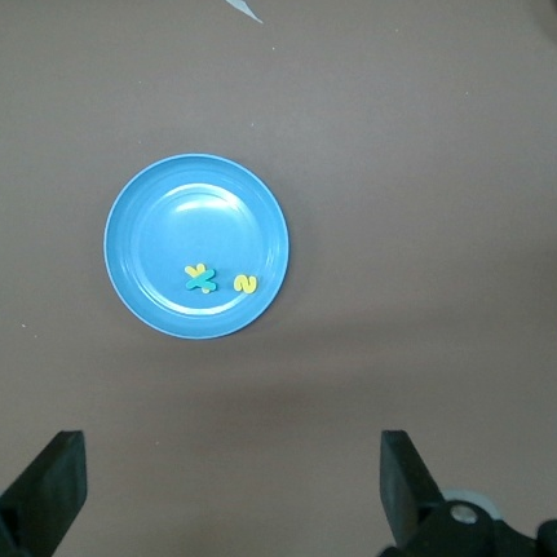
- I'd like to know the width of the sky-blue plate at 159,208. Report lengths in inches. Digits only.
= 7.8
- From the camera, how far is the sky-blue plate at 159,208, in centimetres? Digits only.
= 54.7
